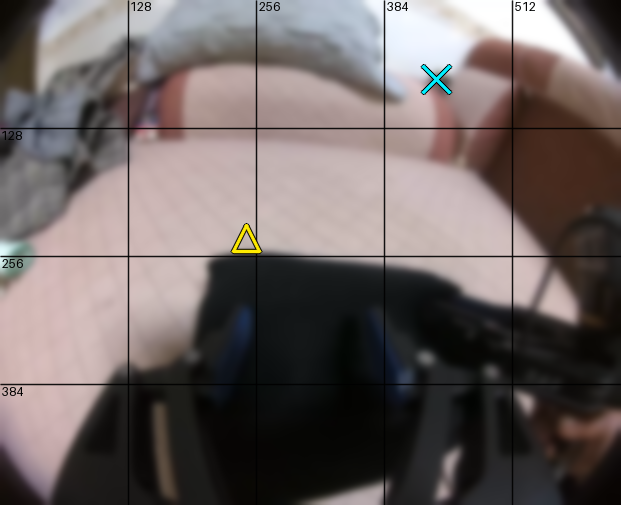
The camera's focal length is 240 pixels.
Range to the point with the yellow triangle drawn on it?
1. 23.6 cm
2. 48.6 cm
1
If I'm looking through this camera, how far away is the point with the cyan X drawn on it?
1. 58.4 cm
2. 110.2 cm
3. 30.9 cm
1
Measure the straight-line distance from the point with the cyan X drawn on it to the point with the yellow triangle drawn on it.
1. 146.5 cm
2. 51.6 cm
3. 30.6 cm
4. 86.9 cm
4
